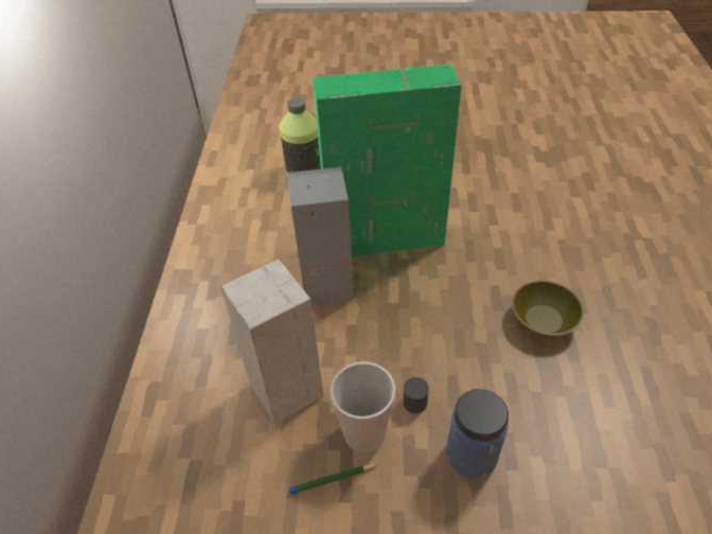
(1) Relative to the camera, is the bottle at pixel [299, 138] nearer than the pencil at pixel [330, 479]?
Solution: Nope
(2) Relative to the camera, is the surface at [432, 158] nearer than the jar at pixel [477, 432]?
Solution: Nope
(3) Relative to the camera, is the surface at [415, 190] nearer than the surface at [543, 508]?
Solution: Nope
(4) Relative to the camera, is the surface at [440, 228] nearer than the cylinder at pixel [415, 395]?
Solution: Nope
(5) Relative to the camera, is the surface at [420, 500] nearer than the surface at [366, 199]?
Solution: Yep
(6) Estimate the camera's range to the surface at [279, 420]. Answer in metres.
Solution: 0.783
